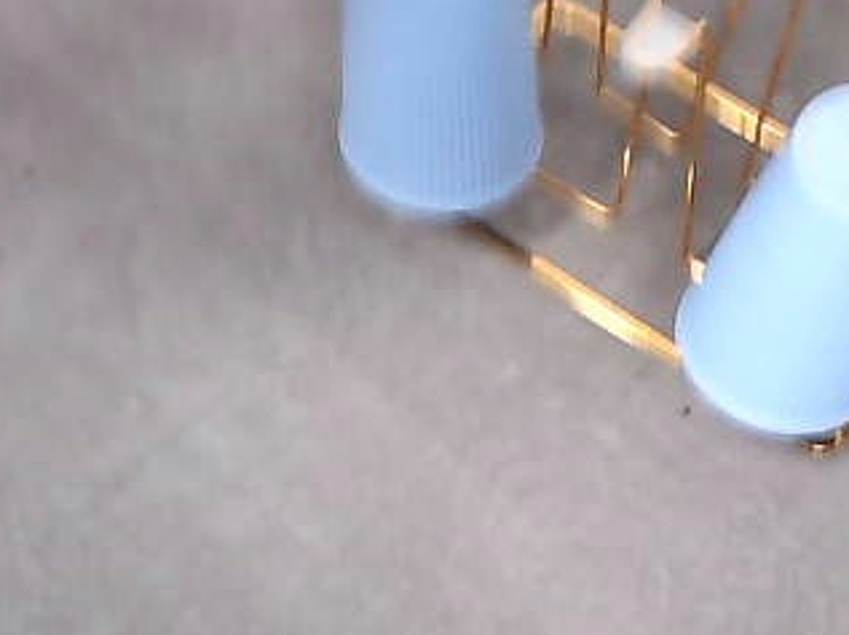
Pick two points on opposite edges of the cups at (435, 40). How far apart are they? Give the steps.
Physical size ≈ 6.7 cm
Endpoints: (341, 40), (534, 40)
Apparent size = 534 − 341 = 193 px
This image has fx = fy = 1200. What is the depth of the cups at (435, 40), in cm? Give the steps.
Distance from the camera = focal length × physical size ÷ apparent size = 1200 × 6.7 ÷ 193 = 41.7 cm
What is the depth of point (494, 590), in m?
0.465
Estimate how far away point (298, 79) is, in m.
0.550
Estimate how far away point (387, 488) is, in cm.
47.8
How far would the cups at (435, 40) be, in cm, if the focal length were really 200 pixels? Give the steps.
Distance from the camera = focal length × physical size ÷ apparent size = 200 × 6.7 ÷ 193 = 6.9 cm
